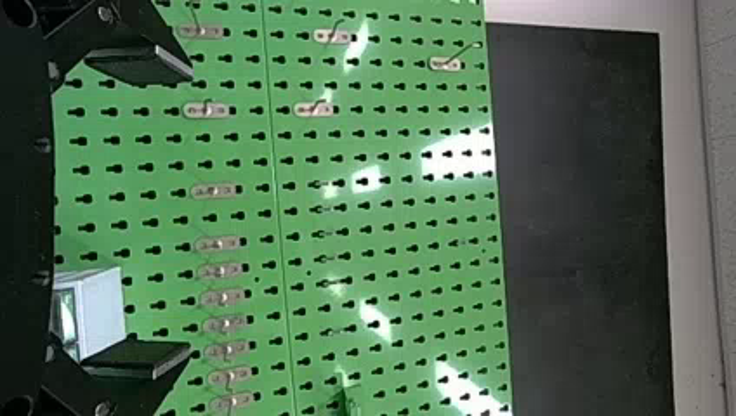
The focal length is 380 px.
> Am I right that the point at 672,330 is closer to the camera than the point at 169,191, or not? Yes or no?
no
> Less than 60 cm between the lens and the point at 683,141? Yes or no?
no
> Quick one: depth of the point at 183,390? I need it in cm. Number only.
67.9
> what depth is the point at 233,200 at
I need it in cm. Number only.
70.7
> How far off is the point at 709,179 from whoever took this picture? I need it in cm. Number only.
110.5
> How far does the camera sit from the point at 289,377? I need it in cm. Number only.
73.2
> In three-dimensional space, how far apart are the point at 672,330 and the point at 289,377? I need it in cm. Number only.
112.5
